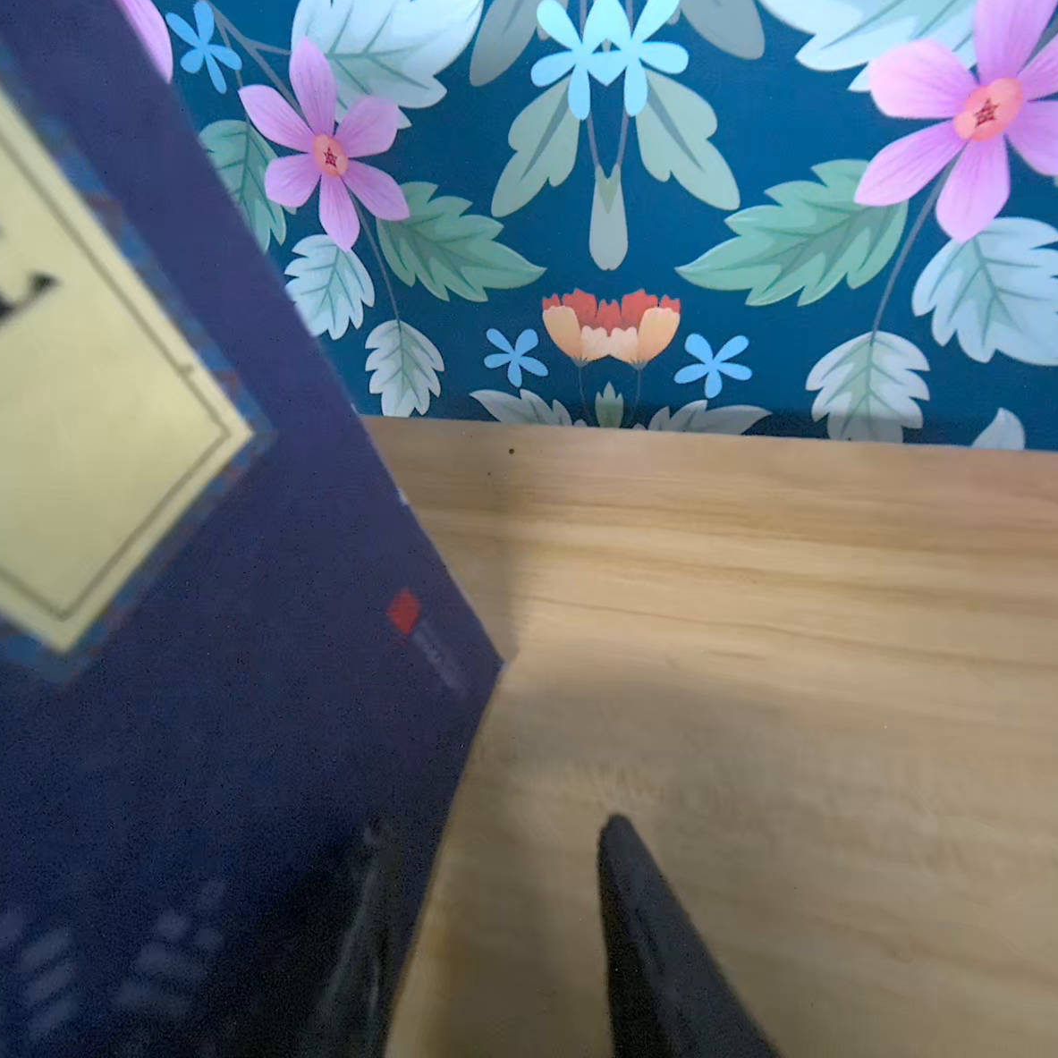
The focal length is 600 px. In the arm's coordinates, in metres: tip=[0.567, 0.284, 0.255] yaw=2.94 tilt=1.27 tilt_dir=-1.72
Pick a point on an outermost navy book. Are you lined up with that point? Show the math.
Outermost navy book: at (58, 681)
Where the gripper would land, going straight down: (500, 888)
Offset right in the picture: about -0.029 m
Offset up in the picture: about -0.005 m, ignoring height (the point only appears above the landing spot because of the viewpoint)
Picture right, in the arm's axes = (cos(yaw), sin(yaw)) = (cos(2.94), sin(2.94)) = (-0.980, 0.200)
Picture up, in the arm's axes = (-sin(yaw), cos(yaw)) = (-0.200, -0.980)
Move = offset right * picture right + offset up * picture up = -0.029 * (-0.980, 0.200) + (-0.005) * (-0.200, -0.980) = (0.029, -0.001) m
Target = tip + move = (0.567, 0.284) + (0.029, -0.001) = (0.596, 0.283) m
Length of the move = sqrt(0.029^2 + (-0.001)^2) = 0.029 m
Lined up (within 0.02 m)? 0.029 >= 0.02, so no
